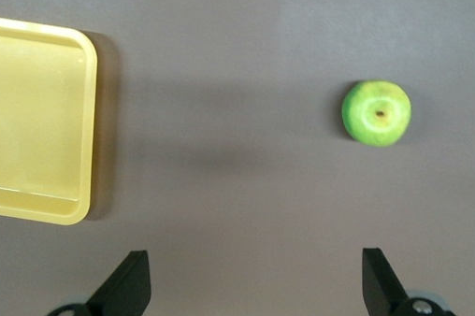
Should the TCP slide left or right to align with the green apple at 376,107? right
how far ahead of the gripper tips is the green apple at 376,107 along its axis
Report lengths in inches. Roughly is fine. 10 in
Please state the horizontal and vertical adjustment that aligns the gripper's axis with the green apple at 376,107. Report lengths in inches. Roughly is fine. 5 in to the right / 2 in up
